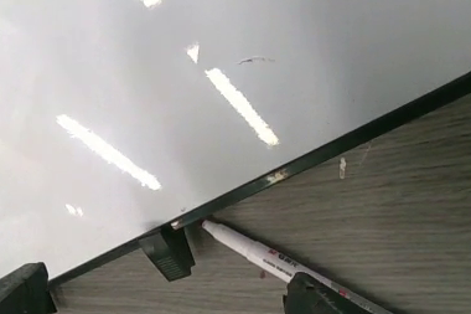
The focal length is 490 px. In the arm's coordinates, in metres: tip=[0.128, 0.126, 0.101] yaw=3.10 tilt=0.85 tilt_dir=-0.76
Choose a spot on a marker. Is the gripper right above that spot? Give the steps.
Marker: pixel (274, 261)
Where the gripper would land: (300, 210)
Gap right in the image: about -0.008 m
Gap up in the image: about -0.025 m
Image right, in the arm's axes = (cos(yaw), sin(yaw)) = (cos(3.10), sin(3.10)) = (-0.999, 0.042)
Image up, in the arm's axes = (-sin(yaw), cos(yaw)) = (-0.042, -0.999)
Move = gap right * image right + gap up * image up = -0.008 * (-0.999, 0.042) + (-0.025) * (-0.042, -0.999) = (0.009, 0.025) m
Target = tip + move = (0.128, 0.126) + (0.009, 0.025) = (0.137, 0.151) m
Distance to move = sqrt(0.009^2 + 0.025^2) = 0.027 m
Lined up (within 0.02 m)? 0.027 >= 0.02, so no
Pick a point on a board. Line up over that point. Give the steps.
Board: pixel (1, 98)
Where the gripper would land: (300, 210)
Gap right in the image: about -0.105 m
Gap up in the image: about 0.047 m
Image right, in the arm's axes = (cos(yaw), sin(yaw)) = (cos(3.10), sin(3.10)) = (-0.999, 0.042)
Image up, in the arm's axes = (-sin(yaw), cos(yaw)) = (-0.042, -0.999)
Move = gap right * image right + gap up * image up = -0.105 * (-0.999, 0.042) + 0.047 * (-0.042, -0.999) = (0.103, -0.051) m
Target = tip + move = (0.128, 0.126) + (0.103, -0.051) = (0.231, 0.075) m
Distance to move = sqrt(0.103^2 + (-0.051)^2) = 0.115 m
Lined up before moving (within 0.02 m)? 0.115 >= 0.02, so no
